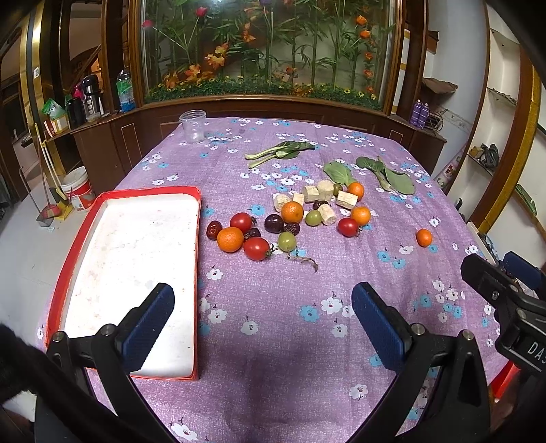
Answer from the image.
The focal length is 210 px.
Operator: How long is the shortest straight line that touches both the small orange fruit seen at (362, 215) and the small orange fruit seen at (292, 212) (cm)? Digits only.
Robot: 8.5
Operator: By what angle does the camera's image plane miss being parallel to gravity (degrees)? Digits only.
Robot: 44
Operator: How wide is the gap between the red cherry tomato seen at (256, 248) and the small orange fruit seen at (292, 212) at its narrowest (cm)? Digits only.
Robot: 5.9
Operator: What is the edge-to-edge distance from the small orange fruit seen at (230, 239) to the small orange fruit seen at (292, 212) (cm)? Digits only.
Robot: 7.2
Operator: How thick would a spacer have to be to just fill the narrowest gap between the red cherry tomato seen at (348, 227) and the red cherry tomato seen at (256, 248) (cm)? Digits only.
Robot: 12.0
